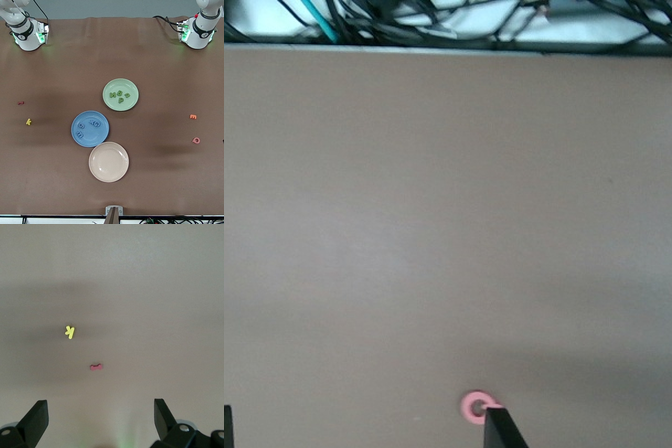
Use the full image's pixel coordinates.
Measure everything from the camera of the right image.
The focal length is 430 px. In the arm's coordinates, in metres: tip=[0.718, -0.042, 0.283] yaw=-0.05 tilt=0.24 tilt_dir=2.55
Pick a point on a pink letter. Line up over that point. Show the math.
Pink letter: at (476, 407)
Going straight down, the gripper lands at: (434, 337)
Gap right in the image ~ 0.042 m
Gap up in the image ~ -0.070 m
Image right, in the arm's axes = (cos(yaw), sin(yaw)) = (cos(-0.05), sin(-0.05)) = (0.999, -0.050)
Image up, in the arm's axes = (-sin(yaw), cos(yaw)) = (0.050, 0.999)
Move = gap right * image right + gap up * image up = 0.042 * (0.999, -0.050) + (-0.070) * (0.050, 0.999) = (0.038, -0.072) m
New position = tip + move = (0.718, -0.042) + (0.038, -0.072) = (0.756, -0.114) m
Length of the move = sqrt(0.038**2 + (-0.072)**2) = 0.081 m
Lined up to begin with (within 0.02 m)? 0.081 >= 0.02, so no
